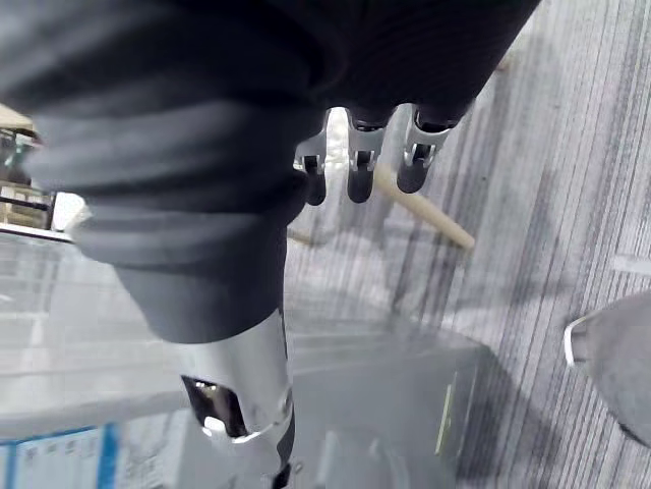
Operator: Is the point at (326,222) more distant from the camera than 10 inches?
Robot: yes
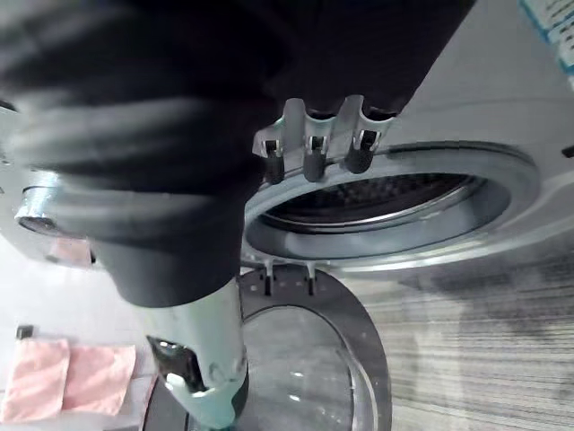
Operator: Is the point at (149,209) more distant from the camera than 3 inches?
Robot: no
